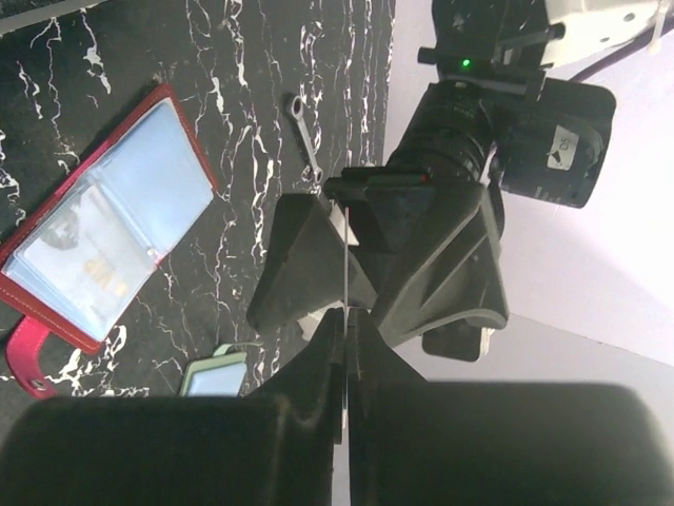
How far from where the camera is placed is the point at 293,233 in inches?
8.74

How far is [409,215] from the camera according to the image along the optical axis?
0.734ft

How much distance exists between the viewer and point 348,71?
1.870 ft

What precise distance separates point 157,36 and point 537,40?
0.755 ft

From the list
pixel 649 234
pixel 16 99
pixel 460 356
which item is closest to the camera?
pixel 16 99

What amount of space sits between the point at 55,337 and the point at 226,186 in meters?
0.182

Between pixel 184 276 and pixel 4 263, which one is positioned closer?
pixel 4 263

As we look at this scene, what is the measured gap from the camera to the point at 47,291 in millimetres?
260

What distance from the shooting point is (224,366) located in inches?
19.18

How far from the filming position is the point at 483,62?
0.858ft

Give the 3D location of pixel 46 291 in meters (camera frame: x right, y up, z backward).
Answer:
(-0.162, -0.022, -0.259)

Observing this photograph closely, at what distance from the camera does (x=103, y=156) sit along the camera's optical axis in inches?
10.67

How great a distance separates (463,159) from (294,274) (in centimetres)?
11.9

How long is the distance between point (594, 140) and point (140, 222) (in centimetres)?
28.7

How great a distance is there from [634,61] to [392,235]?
1.889 feet

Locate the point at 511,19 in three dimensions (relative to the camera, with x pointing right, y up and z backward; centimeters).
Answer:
(10.1, 13.6, -26.1)

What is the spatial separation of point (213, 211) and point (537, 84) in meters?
0.269

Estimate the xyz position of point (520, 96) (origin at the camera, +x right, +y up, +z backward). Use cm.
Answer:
(11.1, 9.4, -27.1)

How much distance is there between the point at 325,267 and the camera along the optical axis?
0.786ft

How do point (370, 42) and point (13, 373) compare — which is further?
point (370, 42)

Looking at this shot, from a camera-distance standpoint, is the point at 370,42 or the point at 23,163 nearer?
the point at 23,163

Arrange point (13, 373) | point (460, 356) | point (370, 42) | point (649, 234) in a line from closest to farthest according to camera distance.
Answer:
point (13, 373)
point (460, 356)
point (370, 42)
point (649, 234)

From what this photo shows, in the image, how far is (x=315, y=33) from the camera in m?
0.464
